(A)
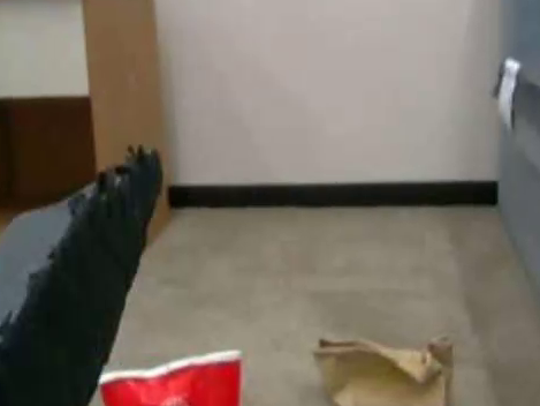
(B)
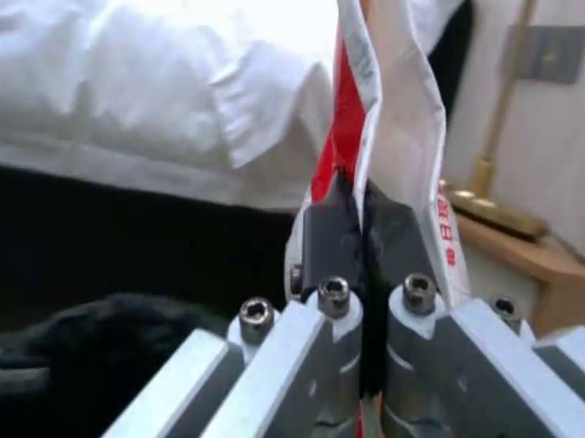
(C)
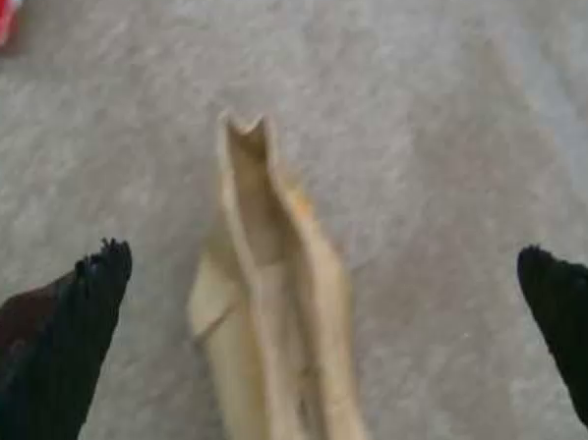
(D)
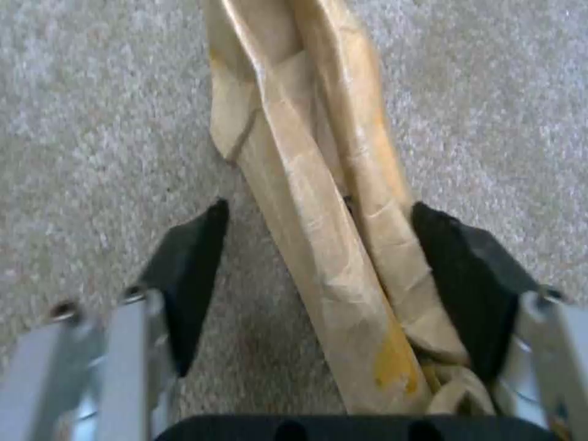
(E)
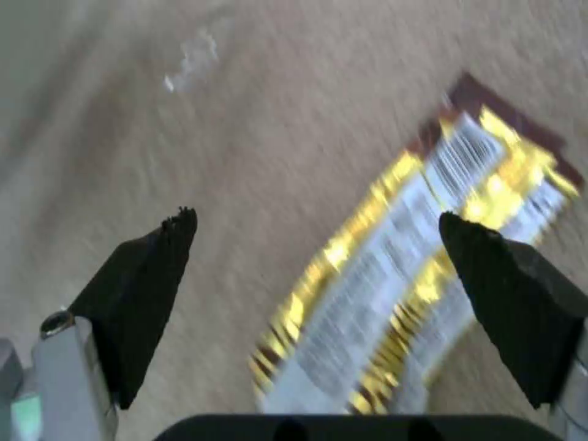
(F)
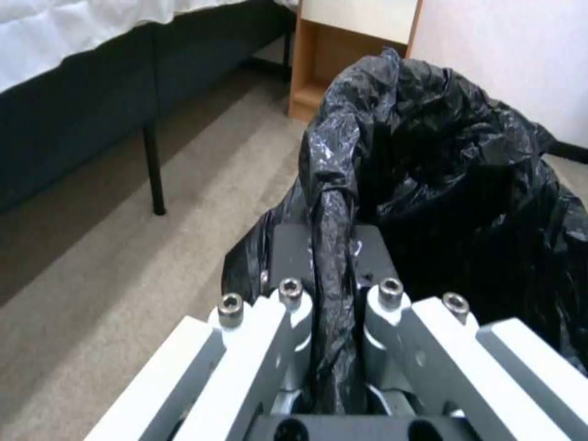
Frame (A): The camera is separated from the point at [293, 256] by 47.4 in.
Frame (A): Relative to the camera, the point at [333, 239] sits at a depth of 49.7 in.
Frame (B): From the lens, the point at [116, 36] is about 21.4 in away.
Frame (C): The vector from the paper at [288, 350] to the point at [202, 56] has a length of 6.8 in.
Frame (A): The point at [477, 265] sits 42.9 in from the camera.
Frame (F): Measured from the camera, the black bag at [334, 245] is 4.2 in away.
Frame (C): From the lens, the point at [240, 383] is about 8.5 in away.
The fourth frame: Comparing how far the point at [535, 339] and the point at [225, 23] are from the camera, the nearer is the point at [535, 339].
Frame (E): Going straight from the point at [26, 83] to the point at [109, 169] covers 8.4 in.
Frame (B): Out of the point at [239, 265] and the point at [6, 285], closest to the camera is the point at [6, 285].
